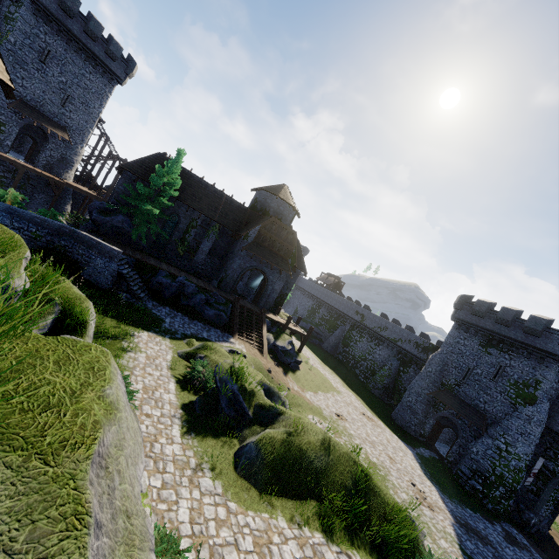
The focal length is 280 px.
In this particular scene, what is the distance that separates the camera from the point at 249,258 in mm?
28484

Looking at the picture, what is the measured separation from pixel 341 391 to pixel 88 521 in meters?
33.7

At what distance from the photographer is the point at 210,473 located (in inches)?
308

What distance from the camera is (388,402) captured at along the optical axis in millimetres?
39125

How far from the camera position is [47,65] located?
28922mm

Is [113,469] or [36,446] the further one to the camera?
[113,469]

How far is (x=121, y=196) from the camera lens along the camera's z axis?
23453 millimetres

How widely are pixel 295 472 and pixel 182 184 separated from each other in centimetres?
2657

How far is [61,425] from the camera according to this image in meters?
1.67

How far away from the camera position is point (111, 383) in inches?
89.8

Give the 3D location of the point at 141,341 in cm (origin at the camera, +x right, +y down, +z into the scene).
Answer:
(-693, 313, 1399)

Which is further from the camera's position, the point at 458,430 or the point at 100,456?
the point at 458,430

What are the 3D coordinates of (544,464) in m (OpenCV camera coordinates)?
(23.52, 16.39, 24.80)

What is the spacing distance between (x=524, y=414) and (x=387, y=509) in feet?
78.6

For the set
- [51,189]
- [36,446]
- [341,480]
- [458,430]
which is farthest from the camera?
[51,189]

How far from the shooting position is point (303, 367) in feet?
104

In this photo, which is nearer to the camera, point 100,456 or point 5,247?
point 100,456

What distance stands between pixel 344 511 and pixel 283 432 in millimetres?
2914

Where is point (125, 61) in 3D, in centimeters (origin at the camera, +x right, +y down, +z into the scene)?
(-1879, -2656, 3406)

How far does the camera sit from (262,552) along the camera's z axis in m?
6.31

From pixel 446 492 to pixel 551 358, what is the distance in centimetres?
1498

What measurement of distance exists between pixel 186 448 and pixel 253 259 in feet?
70.8

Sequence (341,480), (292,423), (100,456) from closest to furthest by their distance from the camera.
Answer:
(100,456), (341,480), (292,423)
